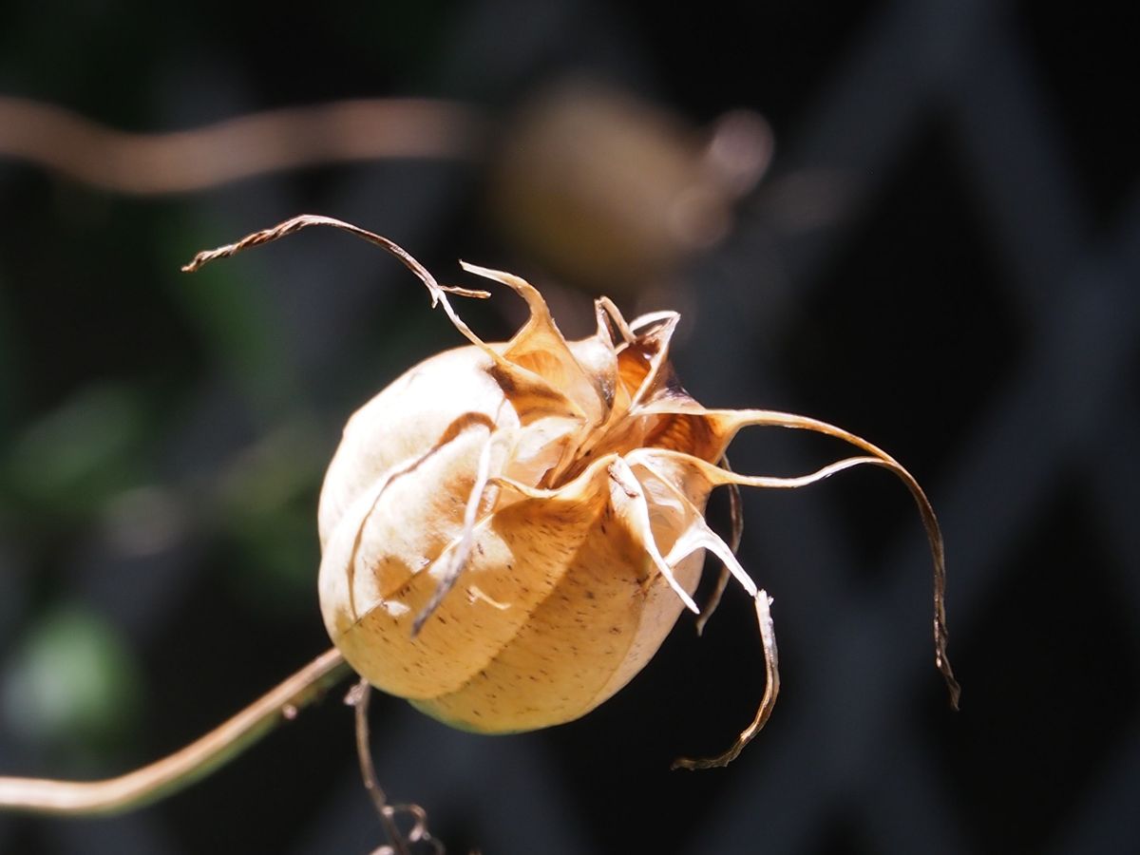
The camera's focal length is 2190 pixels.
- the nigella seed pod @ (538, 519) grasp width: 0.029m
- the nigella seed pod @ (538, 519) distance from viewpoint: 0.140m
